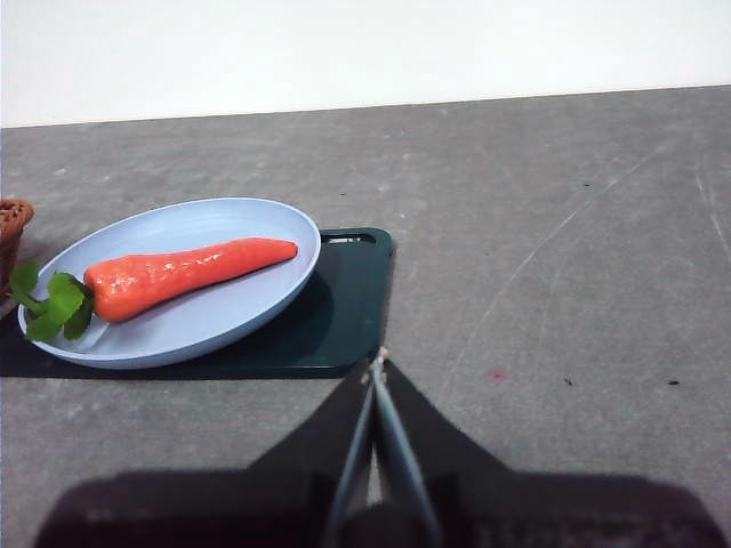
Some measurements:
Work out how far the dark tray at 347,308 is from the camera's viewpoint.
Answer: 13.3 inches
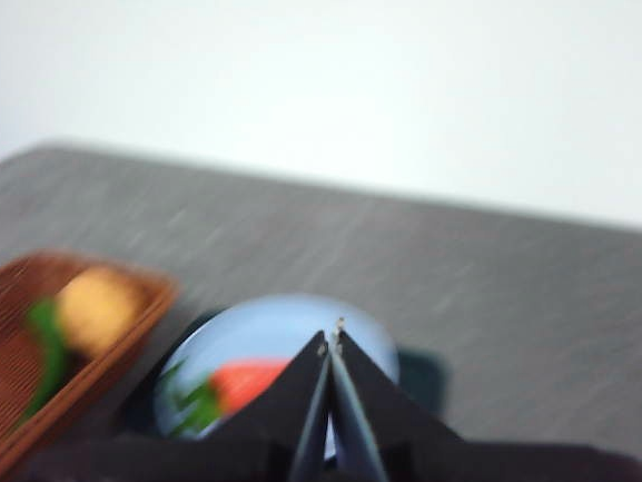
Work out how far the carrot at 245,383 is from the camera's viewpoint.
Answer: 15.9 inches
